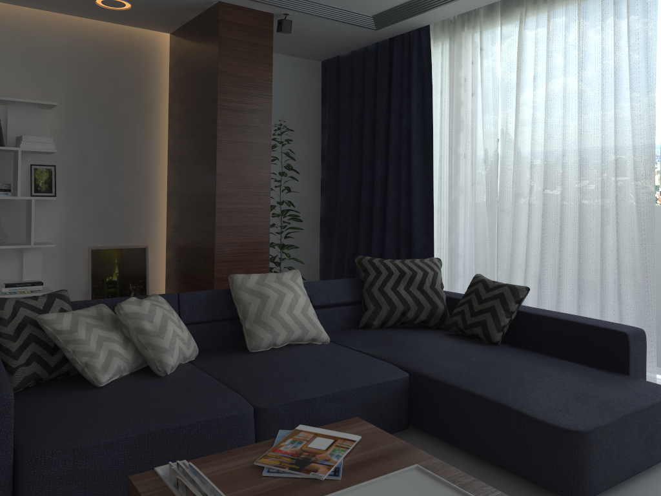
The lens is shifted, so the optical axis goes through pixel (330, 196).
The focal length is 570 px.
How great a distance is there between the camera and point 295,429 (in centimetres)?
187

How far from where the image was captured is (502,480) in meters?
2.28

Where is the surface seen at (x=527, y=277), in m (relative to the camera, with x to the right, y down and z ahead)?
(1.37, 0.56, 3.95)

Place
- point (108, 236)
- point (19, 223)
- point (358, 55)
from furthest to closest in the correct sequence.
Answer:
point (358, 55) → point (108, 236) → point (19, 223)

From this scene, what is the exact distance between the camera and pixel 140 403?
7.16 feet

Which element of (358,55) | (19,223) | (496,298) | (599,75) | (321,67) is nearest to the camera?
(496,298)

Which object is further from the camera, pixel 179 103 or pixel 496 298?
pixel 179 103

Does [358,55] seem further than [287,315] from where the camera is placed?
Yes

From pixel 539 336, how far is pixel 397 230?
1983 millimetres

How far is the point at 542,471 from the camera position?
2.16 m

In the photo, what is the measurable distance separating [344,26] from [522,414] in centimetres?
343

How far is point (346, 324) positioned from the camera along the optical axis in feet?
11.7

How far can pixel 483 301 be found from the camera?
10.8 ft

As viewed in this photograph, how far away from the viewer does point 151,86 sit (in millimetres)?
5038

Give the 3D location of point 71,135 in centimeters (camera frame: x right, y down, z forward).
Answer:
(-212, -50, 467)

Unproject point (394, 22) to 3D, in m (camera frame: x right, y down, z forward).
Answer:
(0.51, -1.40, 4.58)

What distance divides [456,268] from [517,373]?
6.21 feet

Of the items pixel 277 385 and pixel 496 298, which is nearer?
pixel 277 385

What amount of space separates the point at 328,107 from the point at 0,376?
4293 mm

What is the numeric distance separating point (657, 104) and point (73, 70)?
4272mm

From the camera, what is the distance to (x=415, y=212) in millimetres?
4755

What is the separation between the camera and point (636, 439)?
2275mm

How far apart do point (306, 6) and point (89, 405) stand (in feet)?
10.2
